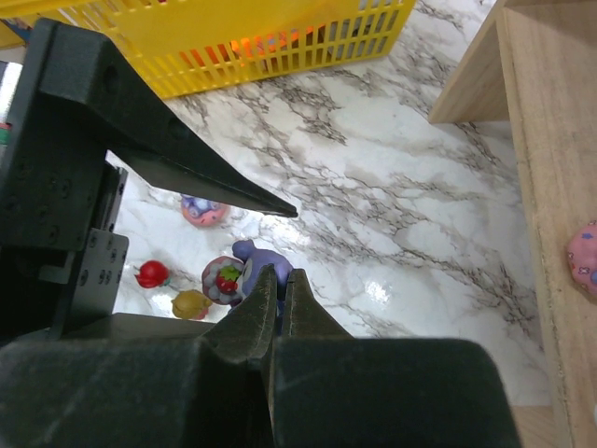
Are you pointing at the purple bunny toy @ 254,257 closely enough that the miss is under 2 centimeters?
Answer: no
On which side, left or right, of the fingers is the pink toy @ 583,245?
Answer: right
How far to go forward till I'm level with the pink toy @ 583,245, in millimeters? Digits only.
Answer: 64
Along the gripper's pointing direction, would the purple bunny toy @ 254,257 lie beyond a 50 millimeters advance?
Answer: no
